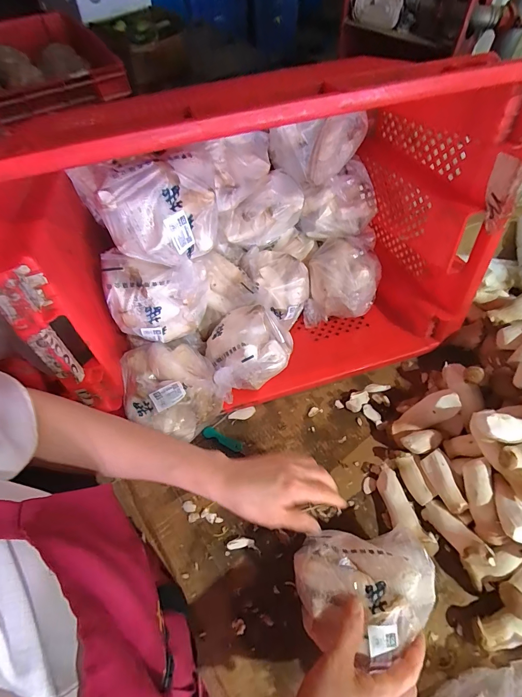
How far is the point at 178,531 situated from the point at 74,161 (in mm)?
467

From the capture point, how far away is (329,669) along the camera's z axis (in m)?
0.30

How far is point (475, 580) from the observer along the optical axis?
1.411ft

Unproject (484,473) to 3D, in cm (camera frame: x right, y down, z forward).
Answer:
(29.6, 16.5, 45.5)

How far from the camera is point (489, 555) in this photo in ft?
1.37

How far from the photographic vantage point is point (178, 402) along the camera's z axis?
495 mm

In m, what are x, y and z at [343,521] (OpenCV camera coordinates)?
(0.118, 0.249, 0.497)

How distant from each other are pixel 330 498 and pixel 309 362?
268 millimetres

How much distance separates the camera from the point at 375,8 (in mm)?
1620

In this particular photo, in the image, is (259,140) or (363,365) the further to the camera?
(363,365)

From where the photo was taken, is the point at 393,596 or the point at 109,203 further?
the point at 109,203

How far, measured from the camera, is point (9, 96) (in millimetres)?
955

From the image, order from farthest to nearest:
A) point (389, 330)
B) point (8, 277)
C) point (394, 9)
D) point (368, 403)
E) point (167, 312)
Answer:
1. point (394, 9)
2. point (389, 330)
3. point (368, 403)
4. point (167, 312)
5. point (8, 277)

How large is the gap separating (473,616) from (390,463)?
20.0cm

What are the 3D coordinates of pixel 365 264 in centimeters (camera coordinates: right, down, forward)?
(18.2, -14.6, 60.2)

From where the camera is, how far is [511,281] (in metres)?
0.68

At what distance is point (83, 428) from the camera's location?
1.177 ft

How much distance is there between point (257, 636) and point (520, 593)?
1.038 ft

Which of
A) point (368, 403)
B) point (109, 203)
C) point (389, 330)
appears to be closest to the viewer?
point (109, 203)

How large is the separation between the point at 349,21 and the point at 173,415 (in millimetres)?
2153

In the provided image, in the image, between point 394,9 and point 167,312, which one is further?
point 394,9

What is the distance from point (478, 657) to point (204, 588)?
340 mm

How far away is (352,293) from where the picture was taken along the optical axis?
1.948 ft
